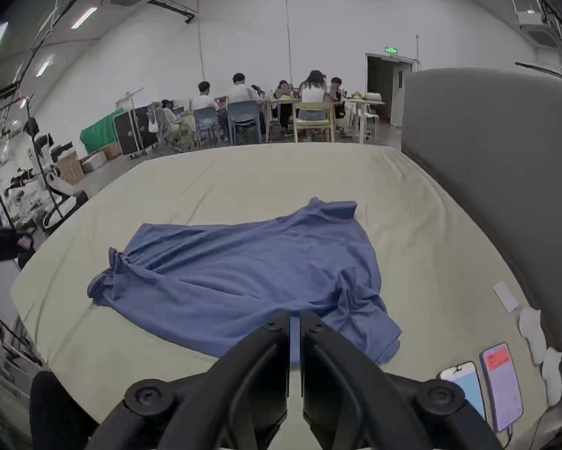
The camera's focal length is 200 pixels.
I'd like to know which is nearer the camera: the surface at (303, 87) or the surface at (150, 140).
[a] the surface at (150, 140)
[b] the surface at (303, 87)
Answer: [b] the surface at (303, 87)
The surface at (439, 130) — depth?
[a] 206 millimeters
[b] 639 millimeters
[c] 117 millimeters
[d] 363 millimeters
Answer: [b] 639 millimeters
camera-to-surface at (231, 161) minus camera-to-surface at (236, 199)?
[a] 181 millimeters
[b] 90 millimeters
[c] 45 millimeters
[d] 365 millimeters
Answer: [d] 365 millimeters
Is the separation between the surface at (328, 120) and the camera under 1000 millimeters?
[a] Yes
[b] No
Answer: [b] No
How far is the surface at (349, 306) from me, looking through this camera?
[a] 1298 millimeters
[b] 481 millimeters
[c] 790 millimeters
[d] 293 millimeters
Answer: [d] 293 millimeters
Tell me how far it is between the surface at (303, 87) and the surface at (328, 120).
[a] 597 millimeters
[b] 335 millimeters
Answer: [a] 597 millimeters
